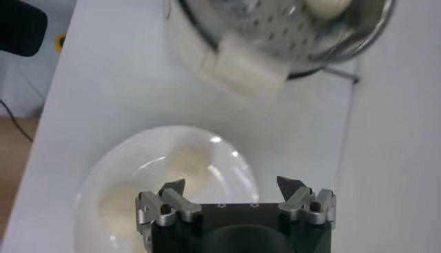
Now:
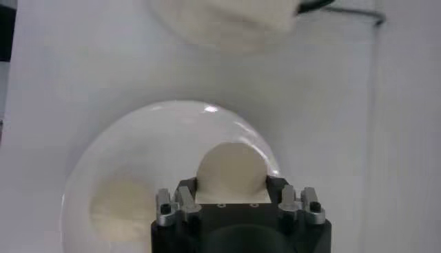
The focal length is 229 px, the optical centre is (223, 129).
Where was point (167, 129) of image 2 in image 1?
[173, 147]
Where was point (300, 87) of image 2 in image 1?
[286, 126]
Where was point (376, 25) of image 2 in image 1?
[354, 83]
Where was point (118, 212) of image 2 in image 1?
[122, 210]
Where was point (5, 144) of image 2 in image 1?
[40, 143]
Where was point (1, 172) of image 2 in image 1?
[34, 165]
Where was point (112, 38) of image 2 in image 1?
[139, 68]
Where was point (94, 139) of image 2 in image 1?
[111, 147]
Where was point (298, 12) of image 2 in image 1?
[287, 78]
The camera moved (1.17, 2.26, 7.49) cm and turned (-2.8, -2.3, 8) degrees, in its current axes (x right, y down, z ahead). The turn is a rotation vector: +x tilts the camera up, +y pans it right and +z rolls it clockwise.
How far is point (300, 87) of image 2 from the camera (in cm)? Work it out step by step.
In image 1: (286, 126)
Lens distortion: small
Without the rotation = (286, 126) rotated by (2.8, 2.3, -8) degrees = (294, 105)
Parallax in y = 105 - 87 = 18 px
Pixels from centre = 105 - 129 = -24 px
Depth = (focal length * move down - pixels from centre * move ahead) / parallax = (229 * 2.26 - (-24) * 7.49) / 18 = (517.54 - (-179.76)) / 18 = 697.3 / 18 = 38.7 cm
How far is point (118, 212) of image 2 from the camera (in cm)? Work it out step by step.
In image 1: (122, 210)
Lens distortion: small
Without the rotation = (122, 210) rotated by (2.8, 2.3, -8) degrees = (145, 209)
Parallax in x = 145 - 118 = 27 px
Pixels from centre = 145 - 223 = -78 px
Depth = (focal length * move right - pixels from centre * move ahead) / parallax = (229 * 1.17 - (-78) * 7.49) / 27 = (267.93 - (-584.22)) / 27 = 852.15 / 27 = 31.6 cm
